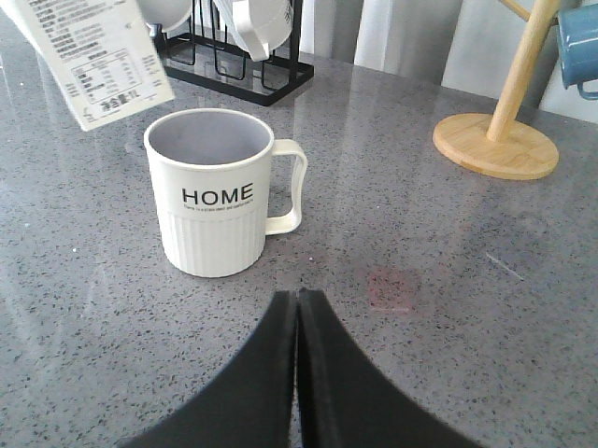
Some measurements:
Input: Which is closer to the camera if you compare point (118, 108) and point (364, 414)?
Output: Point (364, 414).
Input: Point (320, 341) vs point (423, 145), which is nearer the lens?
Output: Point (320, 341).
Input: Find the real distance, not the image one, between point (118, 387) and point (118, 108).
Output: About 7.4 inches.
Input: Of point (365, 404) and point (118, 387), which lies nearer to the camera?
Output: Point (365, 404).
